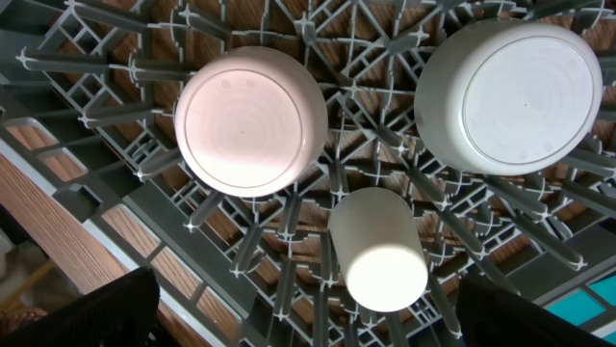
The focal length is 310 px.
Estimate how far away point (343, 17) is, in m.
0.265
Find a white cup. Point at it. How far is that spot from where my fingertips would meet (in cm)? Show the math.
Where the fingertips would meet: pixel (305, 285), depth ≈ 9.5 cm
White cup: pixel (375, 237), depth ≈ 21.6 cm
Ahead = object depth − fingertip depth = 21.6 − 9.5 = 12.1 cm
Right of the fingertips ≈ 4.7 cm
Down from the fingertips ≈ 1.0 cm
Distance = √(ahead² + right² + down²) = √(12.1² + 4.7² + 1.0²) = 13.0 cm
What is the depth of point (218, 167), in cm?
21.9
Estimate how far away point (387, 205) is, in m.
0.253
